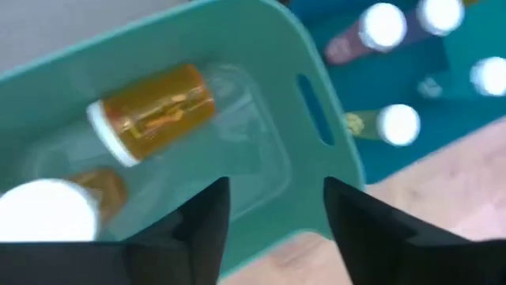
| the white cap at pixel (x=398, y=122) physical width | 28 mm. |
